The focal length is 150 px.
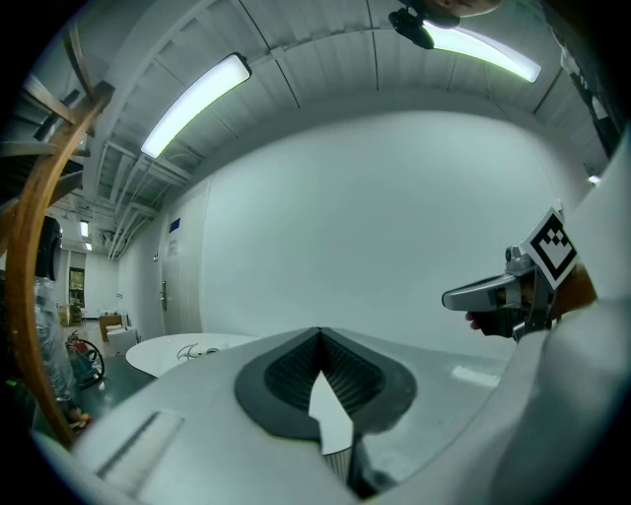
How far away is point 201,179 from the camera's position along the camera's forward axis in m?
1.167

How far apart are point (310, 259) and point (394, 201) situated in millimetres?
510

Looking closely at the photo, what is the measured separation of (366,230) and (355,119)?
0.789 meters

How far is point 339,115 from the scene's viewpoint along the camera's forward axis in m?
0.820

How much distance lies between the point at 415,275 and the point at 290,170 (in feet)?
2.988

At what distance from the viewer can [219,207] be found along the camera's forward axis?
3.295ft

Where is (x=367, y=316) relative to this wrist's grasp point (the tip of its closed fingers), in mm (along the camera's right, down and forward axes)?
(212, 230, 522)

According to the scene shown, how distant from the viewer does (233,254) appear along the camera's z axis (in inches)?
35.19

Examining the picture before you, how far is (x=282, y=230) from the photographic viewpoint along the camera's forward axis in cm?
81.0

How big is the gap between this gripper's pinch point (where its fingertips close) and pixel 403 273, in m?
0.625

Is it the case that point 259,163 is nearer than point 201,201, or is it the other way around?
point 259,163

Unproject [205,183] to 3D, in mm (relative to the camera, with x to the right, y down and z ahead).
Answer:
(-1058, -656, 1122)

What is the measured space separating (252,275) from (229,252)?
0.855ft

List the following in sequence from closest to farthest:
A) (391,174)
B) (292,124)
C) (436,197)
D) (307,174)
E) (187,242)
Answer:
1. (436,197)
2. (391,174)
3. (307,174)
4. (292,124)
5. (187,242)

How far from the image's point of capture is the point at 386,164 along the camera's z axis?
69.0cm

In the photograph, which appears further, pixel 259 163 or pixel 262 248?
pixel 259 163

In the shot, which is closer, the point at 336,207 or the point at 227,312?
the point at 336,207

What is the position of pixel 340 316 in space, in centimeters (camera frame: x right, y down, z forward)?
(10.2, 29.2, 66.5)

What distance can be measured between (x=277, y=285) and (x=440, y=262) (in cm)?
81.1

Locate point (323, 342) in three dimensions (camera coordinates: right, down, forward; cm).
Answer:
(0.4, 6.2, 9.5)

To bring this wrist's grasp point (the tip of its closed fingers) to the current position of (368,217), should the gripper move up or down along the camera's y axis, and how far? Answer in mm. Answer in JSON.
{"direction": "up", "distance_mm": 229}

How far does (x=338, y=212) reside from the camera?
2.403ft

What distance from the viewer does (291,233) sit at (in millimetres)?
792

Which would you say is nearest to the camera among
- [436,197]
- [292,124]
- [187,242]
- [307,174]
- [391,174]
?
[436,197]

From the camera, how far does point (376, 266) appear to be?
25.65 inches

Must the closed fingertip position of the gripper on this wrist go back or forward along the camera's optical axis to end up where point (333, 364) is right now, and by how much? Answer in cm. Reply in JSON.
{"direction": "back", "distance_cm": 2.8}

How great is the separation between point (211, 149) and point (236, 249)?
125.5 cm
